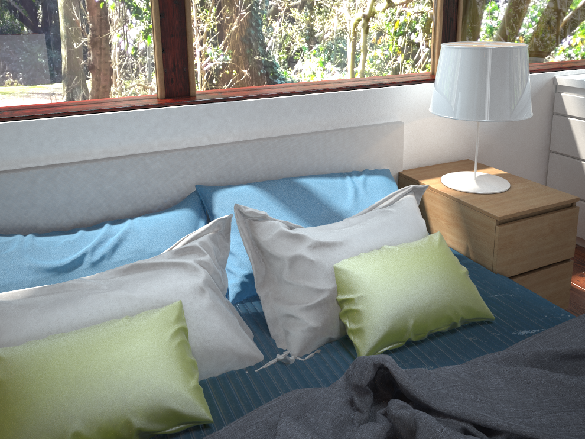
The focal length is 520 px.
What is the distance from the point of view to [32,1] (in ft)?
5.47

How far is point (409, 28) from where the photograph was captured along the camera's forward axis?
2337mm

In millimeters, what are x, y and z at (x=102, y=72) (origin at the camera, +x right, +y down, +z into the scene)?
(-706, -538, 1847)

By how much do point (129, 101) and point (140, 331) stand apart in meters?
0.96

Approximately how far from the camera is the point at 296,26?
2098 millimetres

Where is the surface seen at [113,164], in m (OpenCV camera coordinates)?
(-0.63, -0.19, 1.82)

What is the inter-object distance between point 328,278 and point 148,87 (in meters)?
1.01

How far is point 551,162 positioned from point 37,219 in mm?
2519

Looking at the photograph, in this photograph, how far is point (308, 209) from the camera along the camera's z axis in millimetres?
1963

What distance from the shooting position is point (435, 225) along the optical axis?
2212mm

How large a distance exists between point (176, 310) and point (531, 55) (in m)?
2.36

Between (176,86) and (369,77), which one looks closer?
(176,86)

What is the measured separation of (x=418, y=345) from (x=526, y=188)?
959 millimetres

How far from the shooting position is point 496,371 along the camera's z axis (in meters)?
1.25

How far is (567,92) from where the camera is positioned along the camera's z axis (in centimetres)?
263

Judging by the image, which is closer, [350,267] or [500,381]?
[500,381]

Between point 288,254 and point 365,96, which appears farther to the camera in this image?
point 365,96

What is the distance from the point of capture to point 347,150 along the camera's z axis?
2.21 meters

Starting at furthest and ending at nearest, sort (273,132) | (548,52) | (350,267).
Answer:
1. (548,52)
2. (273,132)
3. (350,267)

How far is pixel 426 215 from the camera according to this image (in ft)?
7.39

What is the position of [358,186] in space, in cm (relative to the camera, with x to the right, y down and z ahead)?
(27, -13, 209)

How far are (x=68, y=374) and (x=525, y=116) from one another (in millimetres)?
1730

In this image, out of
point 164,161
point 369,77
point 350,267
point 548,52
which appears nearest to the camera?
point 350,267
